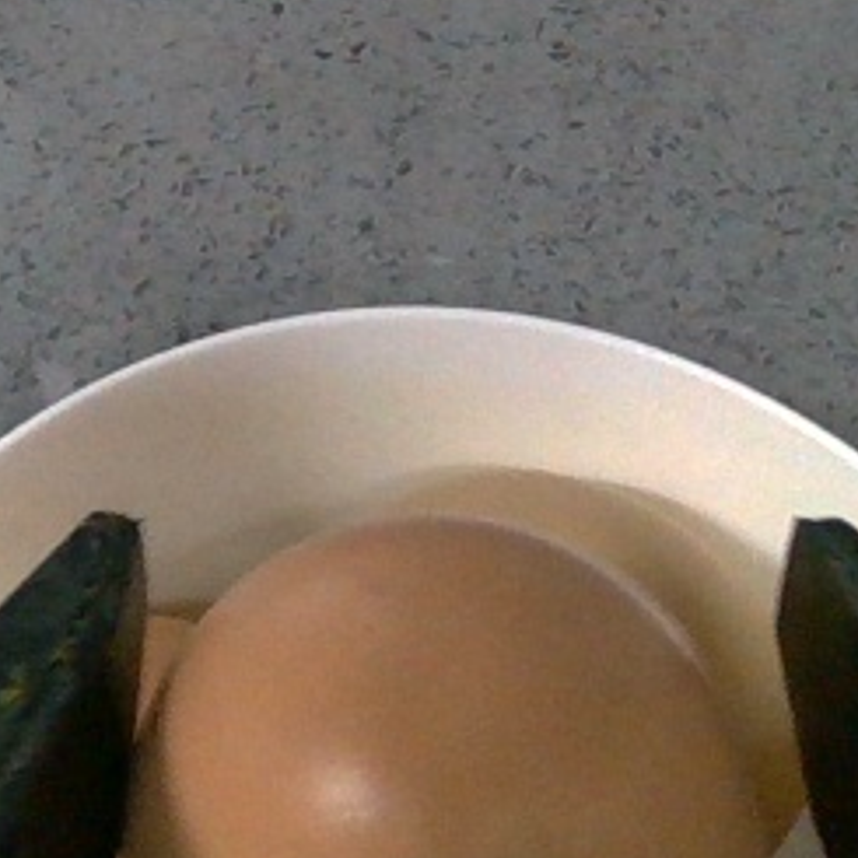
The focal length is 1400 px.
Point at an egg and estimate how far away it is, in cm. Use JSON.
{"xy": [446, 831], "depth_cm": 7.9}
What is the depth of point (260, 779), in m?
0.08
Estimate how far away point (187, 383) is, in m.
0.14
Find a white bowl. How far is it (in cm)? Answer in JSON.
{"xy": [267, 436], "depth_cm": 14.2}
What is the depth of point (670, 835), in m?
0.08
